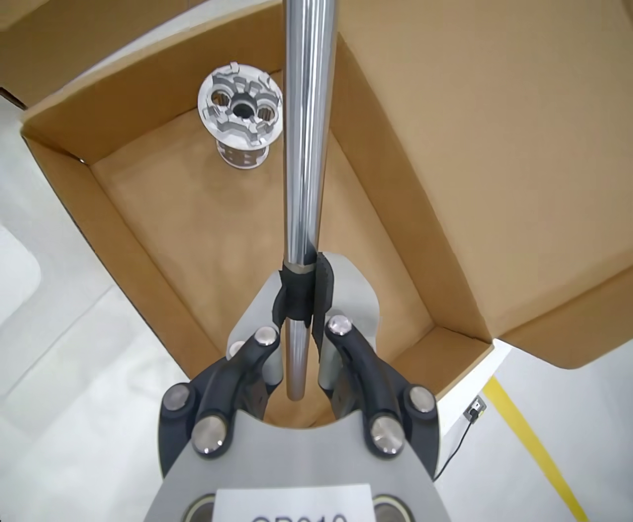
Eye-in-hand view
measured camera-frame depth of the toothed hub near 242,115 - 6.5 in
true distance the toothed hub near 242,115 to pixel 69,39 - 5.4 in
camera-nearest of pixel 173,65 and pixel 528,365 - Pixel 173,65
